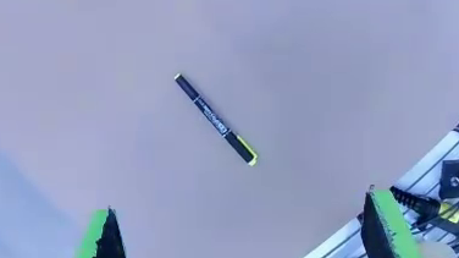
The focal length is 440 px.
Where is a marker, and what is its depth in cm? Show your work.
Pixel: (239, 144)
Endpoints: (175, 77), (256, 162)
Size in the image = sqrt((256 - 175)^2 + (162 - 77)^2) = 117 px
Actual size ≈ 13.4 cm
Distance from the camera = focal length * actual size / size in the image = 440 * 13.4 / 117 = 50.4 cm
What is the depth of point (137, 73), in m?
0.507
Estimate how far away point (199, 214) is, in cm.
53.0
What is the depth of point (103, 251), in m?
0.120
